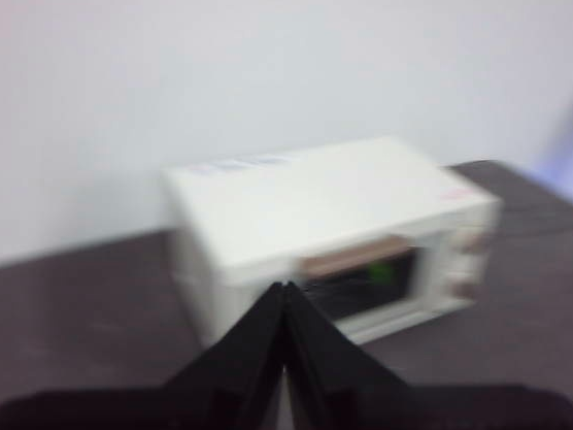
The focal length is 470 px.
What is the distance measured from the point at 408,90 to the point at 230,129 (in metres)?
0.38

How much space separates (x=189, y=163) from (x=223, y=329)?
1.254ft

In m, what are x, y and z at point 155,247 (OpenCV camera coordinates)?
(-0.225, 0.056, 0.801)

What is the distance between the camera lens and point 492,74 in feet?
3.37

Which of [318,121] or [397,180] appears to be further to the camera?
[318,121]

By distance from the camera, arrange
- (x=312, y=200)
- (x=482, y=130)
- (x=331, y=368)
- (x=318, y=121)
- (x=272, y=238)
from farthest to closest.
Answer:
(x=482, y=130) > (x=318, y=121) > (x=312, y=200) > (x=272, y=238) > (x=331, y=368)

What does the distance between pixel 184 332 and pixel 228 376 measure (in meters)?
0.59

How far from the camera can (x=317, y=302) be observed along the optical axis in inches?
22.79

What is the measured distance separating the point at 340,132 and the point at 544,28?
0.54 m

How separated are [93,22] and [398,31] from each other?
20.63 inches

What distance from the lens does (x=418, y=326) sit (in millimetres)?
681

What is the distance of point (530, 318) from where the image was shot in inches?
27.84

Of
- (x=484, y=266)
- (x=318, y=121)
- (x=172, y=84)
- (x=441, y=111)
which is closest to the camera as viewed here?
(x=172, y=84)

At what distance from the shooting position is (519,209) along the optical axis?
96.8cm

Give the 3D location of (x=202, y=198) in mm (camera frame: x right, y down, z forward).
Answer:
(-99, -19, 549)

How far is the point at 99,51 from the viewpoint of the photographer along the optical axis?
65.4 cm

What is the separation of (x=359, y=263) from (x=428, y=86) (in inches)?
23.84

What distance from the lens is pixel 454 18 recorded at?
899mm

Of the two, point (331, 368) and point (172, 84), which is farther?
point (172, 84)

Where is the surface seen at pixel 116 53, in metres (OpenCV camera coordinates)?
(-0.242, -0.232, 0.665)

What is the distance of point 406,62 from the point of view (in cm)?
90.3

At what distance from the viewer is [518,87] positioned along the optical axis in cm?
108.9

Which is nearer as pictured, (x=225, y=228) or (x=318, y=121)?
(x=225, y=228)
